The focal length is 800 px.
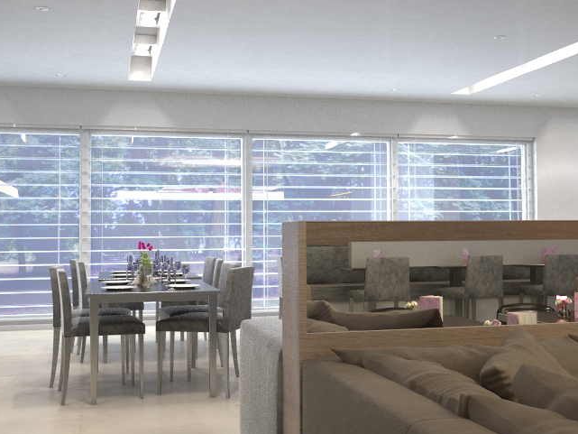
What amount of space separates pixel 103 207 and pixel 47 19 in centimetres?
322

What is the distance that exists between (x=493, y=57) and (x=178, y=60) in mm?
2770

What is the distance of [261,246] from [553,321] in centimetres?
664

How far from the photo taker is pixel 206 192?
8.89 m

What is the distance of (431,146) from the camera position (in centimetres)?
950

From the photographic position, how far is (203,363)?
19.8 ft

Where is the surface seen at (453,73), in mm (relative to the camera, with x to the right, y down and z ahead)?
(1588, -1387, 7624)

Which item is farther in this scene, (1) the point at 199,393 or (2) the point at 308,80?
(2) the point at 308,80

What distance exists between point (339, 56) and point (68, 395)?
3.63 meters

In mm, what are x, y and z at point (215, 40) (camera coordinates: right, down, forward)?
(-578, -1401, 6309)

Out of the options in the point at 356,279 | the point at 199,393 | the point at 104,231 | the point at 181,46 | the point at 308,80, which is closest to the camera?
the point at 356,279

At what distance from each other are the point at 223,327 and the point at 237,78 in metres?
3.67

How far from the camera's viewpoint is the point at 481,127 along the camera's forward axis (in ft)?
31.1

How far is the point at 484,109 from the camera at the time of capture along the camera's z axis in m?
9.48

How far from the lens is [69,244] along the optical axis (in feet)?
28.1

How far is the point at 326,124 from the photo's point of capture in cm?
904

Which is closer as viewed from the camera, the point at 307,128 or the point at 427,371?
the point at 427,371

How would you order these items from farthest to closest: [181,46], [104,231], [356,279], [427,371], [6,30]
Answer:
1. [104,231]
2. [181,46]
3. [6,30]
4. [356,279]
5. [427,371]

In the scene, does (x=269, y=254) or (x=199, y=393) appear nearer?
(x=199, y=393)

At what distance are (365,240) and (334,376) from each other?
501mm

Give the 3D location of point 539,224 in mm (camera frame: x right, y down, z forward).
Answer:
(785, 23, 2468)

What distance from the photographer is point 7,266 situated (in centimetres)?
842

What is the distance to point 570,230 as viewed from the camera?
8.17 ft
